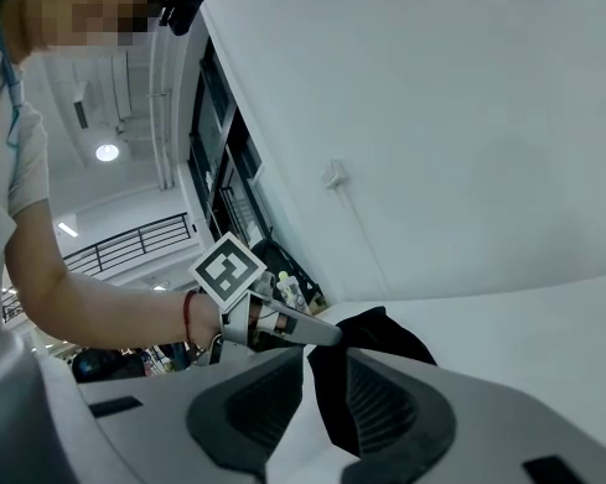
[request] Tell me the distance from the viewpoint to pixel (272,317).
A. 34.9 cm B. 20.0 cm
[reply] B
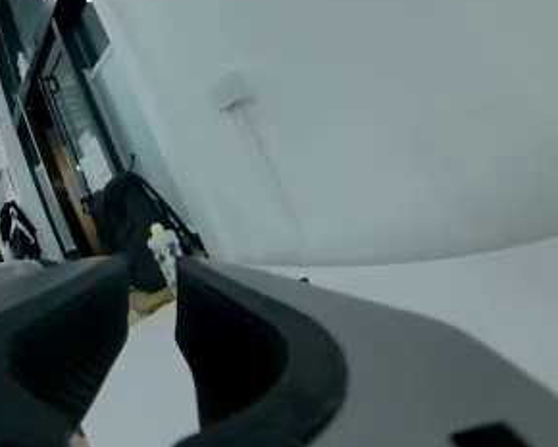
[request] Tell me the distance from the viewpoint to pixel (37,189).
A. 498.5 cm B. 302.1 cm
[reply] B
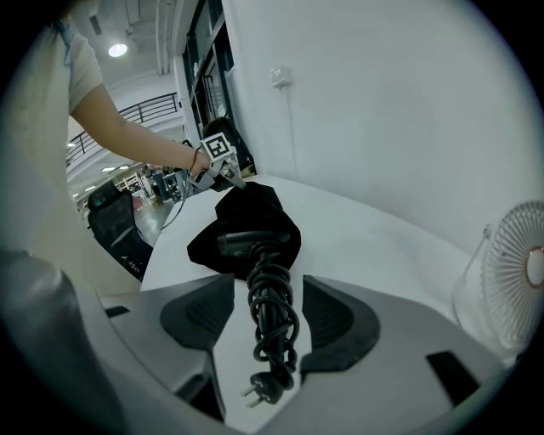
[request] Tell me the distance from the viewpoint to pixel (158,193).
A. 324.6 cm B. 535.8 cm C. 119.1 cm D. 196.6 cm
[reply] A
